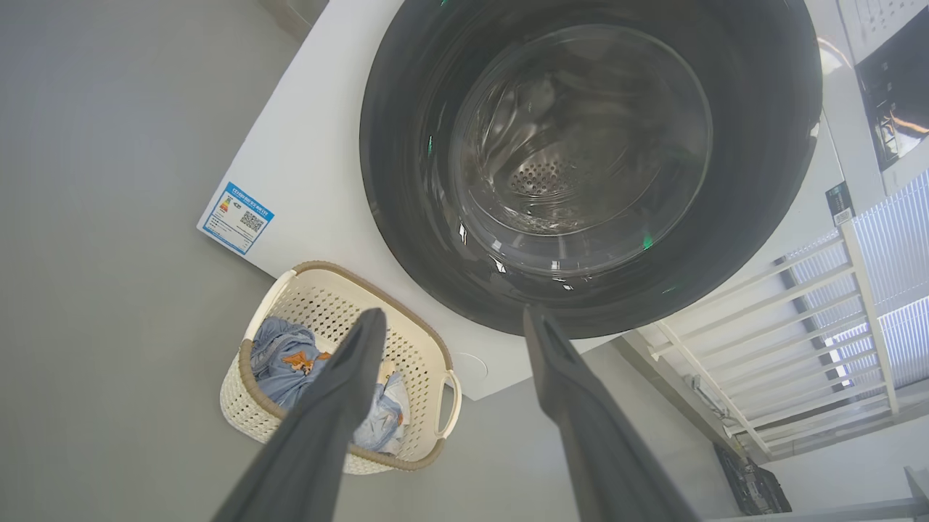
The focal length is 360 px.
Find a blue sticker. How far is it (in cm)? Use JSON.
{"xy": [240, 218], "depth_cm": 47.5}
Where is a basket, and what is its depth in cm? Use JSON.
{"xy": [317, 296], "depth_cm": 51.9}
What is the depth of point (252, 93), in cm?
77.1
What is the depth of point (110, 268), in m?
0.41
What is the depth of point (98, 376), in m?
0.35
